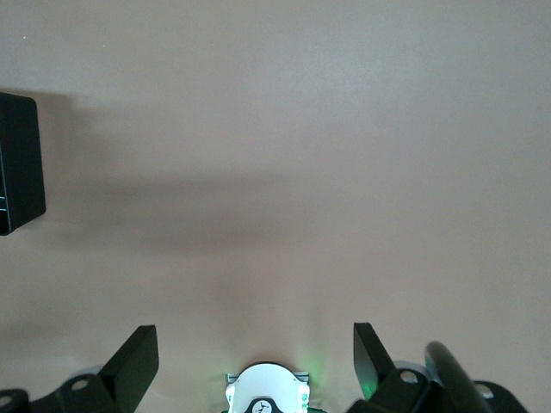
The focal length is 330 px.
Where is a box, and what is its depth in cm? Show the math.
Location: (17, 164)
Endpoints: (23, 96), (23, 224)
Size in the image = 224 − 96 = 128 px
Real size ≈ 22.1 cm
Depth = focal length × real size / size in the image = 330 × 22.1 / 128 = 57.0 cm
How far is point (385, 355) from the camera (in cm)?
11.8
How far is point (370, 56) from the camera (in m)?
0.57
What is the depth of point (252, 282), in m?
0.69
